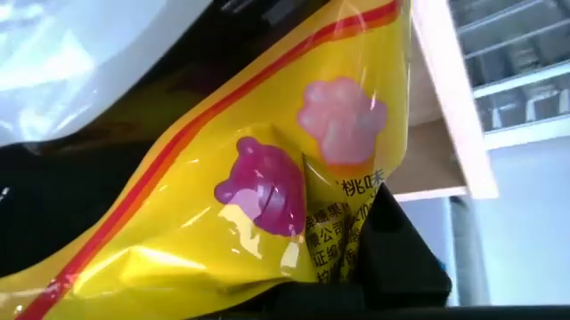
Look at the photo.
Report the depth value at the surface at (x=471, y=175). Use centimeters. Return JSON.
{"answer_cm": 30.6}
